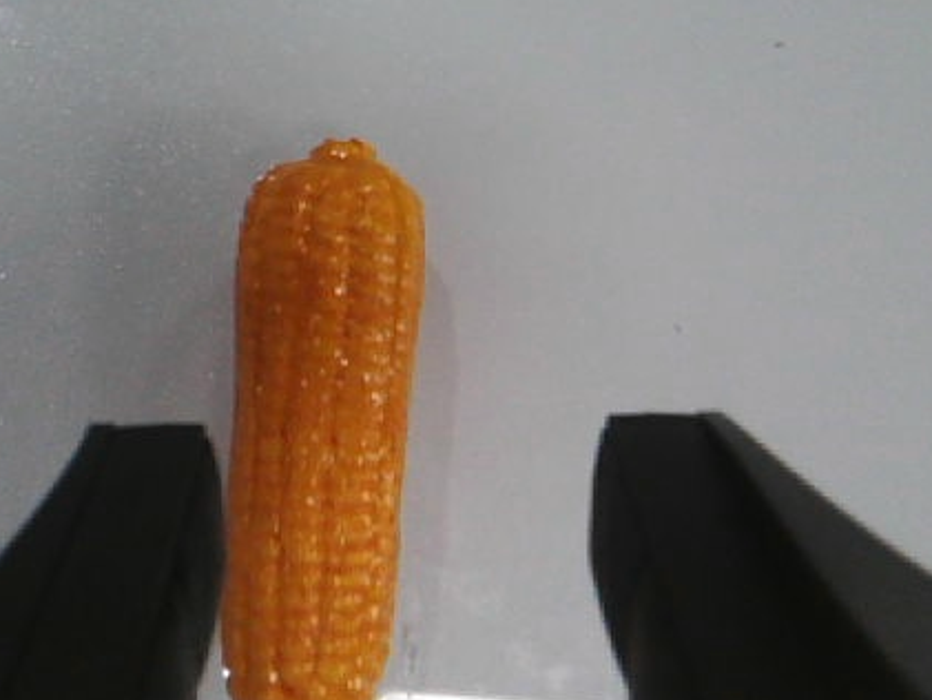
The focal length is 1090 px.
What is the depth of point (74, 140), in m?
0.286
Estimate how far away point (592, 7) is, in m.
0.306
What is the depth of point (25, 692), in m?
0.075
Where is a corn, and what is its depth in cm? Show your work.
Position in the image: (333, 224)
Edges: (234, 447), (404, 454)
Apparent size = sqrt((404 - 234)^2 + (454 - 447)^2) = 170 px
Physical size: about 3.8 cm
Distance = focal length * physical size / apparent size = 1090 * 3.8 / 170 = 24.4 cm
